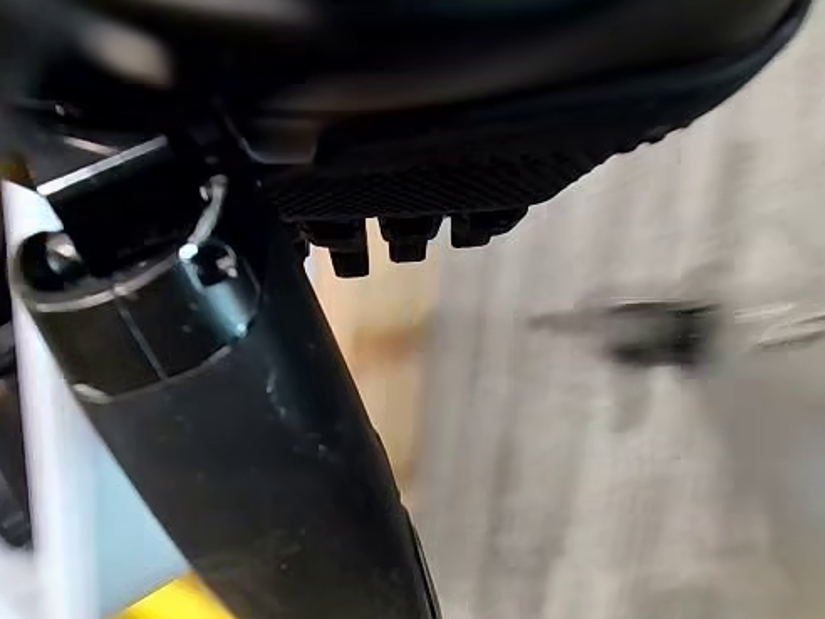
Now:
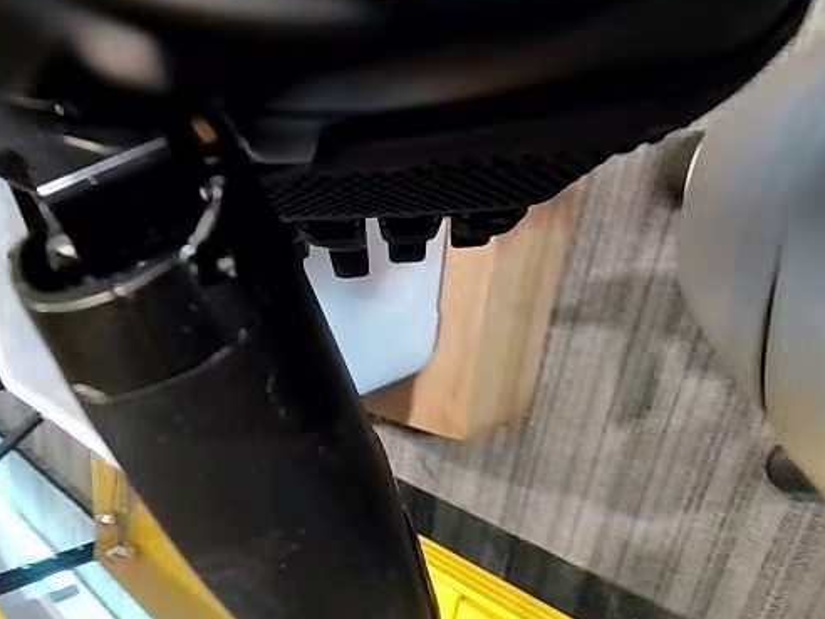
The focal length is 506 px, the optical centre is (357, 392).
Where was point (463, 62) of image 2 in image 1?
on the gripper
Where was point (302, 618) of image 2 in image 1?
on the gripper
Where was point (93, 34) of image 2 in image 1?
on the gripper
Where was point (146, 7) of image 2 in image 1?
on the gripper
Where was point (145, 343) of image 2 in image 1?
on the gripper
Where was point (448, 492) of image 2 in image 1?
out of view
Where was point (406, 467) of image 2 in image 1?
hidden
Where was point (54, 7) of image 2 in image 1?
on the gripper
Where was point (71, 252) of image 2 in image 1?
on the gripper
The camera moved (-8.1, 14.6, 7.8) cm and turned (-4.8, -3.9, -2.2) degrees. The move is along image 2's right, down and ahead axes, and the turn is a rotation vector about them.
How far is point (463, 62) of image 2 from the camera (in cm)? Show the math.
In image 1: it moves with the camera, so can't triangulate
Depth by eye ≈ 4.9 cm
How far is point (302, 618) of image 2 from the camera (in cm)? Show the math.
In image 1: it moves with the camera, so can't triangulate
Depth by eye ≈ 9.1 cm
